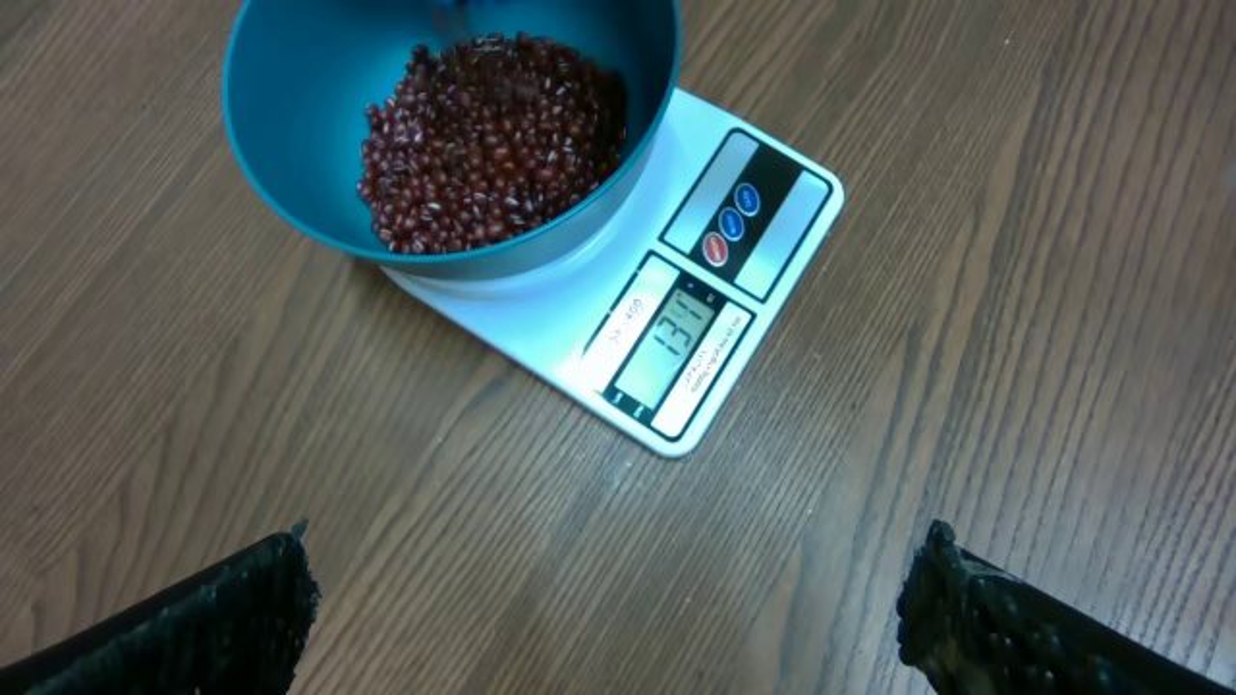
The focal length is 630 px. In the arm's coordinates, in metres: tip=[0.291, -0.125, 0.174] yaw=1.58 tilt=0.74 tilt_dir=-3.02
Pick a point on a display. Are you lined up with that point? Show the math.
Display: pixel (680, 325)
Spot straight below the gripper: (660, 542)
Error right in the image ~ 0.011 m
Error up in the image ~ 0.092 m
Image right, in the arm's axes = (cos(yaw), sin(yaw)) = (cos(1.58), sin(1.58)) = (-0.009, 1.000)
Image up, in the arm's axes = (-sin(yaw), cos(yaw)) = (-1.000, -0.009)
Move = error right * image right + error up * image up = 0.011 * (-0.009, 1.000) + 0.092 * (-1.000, -0.009) = (-0.092, 0.010) m
Target = tip + move = (0.291, -0.125) + (-0.092, 0.010) = (0.199, -0.115) m
Distance to move = sqrt((-0.092)**2 + 0.010**2) = 0.093 m
Lined up (within 0.02 m)? 0.093 >= 0.02, so no
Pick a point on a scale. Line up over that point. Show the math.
Scale: pixel (632, 321)
Spot straight below the gripper: (660, 542)
Error right in the image ~ -0.011 m
Error up in the image ~ 0.094 m
Image right, in the arm's axes = (cos(yaw), sin(yaw)) = (cos(1.58), sin(1.58)) = (-0.009, 1.000)
Image up, in the arm's axes = (-sin(yaw), cos(yaw)) = (-1.000, -0.009)
Move = error right * image right + error up * image up = -0.011 * (-0.009, 1.000) + 0.094 * (-1.000, -0.009) = (-0.094, -0.012) m
Target = tip + move = (0.291, -0.125) + (-0.094, -0.012) = (0.197, -0.137) m
Distance to move = sqrt((-0.094)**2 + (-0.012)**2) = 0.095 m
Lined up to begin with (within 0.02 m)? 0.095 >= 0.02, so no
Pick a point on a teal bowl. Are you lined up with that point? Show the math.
Teal bowl: pixel (319, 51)
Spot straight below the gripper: (660, 542)
Error right in the image ~ -0.138 m
Error up in the image ~ 0.198 m
Image right, in the arm's axes = (cos(yaw), sin(yaw)) = (cos(1.58), sin(1.58)) = (-0.009, 1.000)
Image up, in the arm's axes = (-sin(yaw), cos(yaw)) = (-1.000, -0.009)
Move = error right * image right + error up * image up = -0.138 * (-0.009, 1.000) + 0.198 * (-1.000, -0.009) = (-0.197, -0.140) m
Target = tip + move = (0.291, -0.125) + (-0.197, -0.140) = (0.094, -0.265) m
Distance to move = sqrt((-0.197)**2 + (-0.140)**2) = 0.242 m
Lined up (within 0.02 m)? 0.242 >= 0.02, so no
